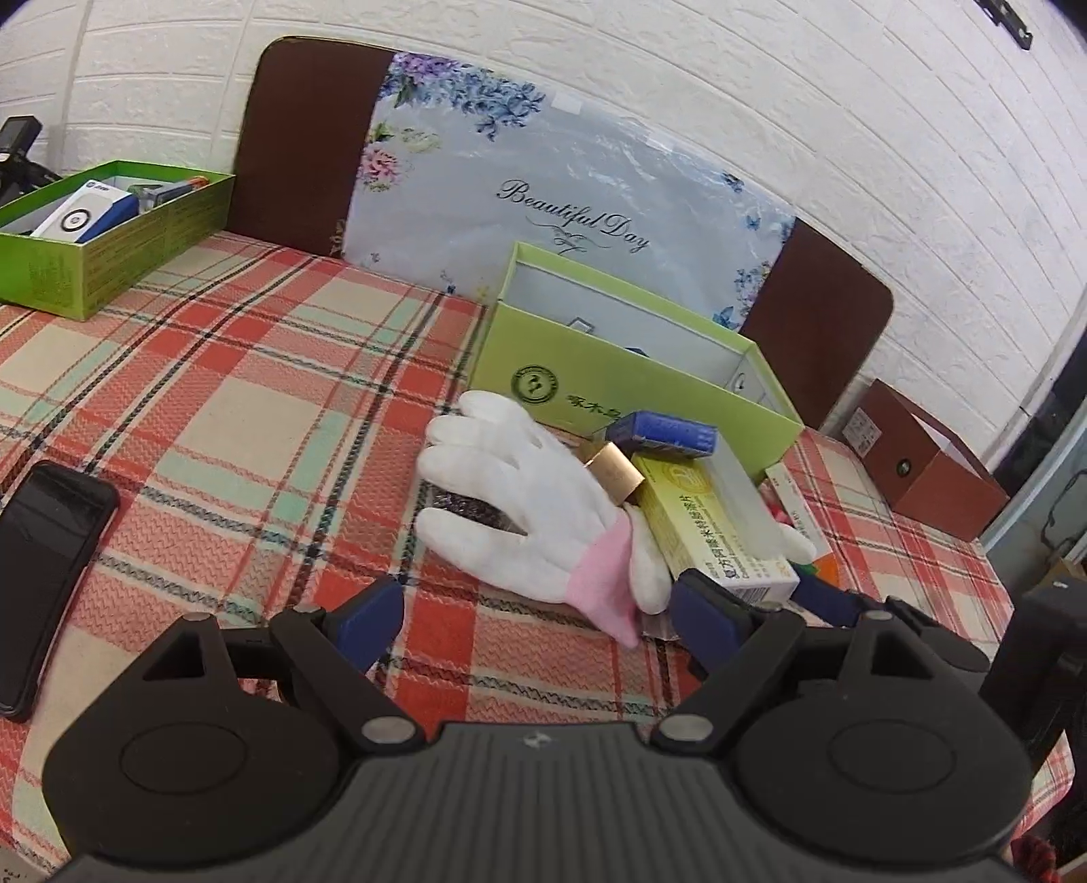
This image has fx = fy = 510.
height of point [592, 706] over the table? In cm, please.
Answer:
Approx. 0.0 centimeters.
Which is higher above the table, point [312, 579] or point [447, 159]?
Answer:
Point [447, 159].
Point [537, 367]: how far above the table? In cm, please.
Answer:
Approx. 4.6 centimeters.
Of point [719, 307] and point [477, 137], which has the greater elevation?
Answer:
Point [477, 137].
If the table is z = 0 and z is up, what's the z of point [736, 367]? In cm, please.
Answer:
Approx. 5.7 centimeters.
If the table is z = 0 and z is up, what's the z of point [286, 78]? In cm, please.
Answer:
Approx. 19.3 centimeters.
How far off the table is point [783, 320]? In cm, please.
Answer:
Approx. 11.5 centimeters.
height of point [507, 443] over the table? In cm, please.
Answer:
Approx. 6.2 centimeters.
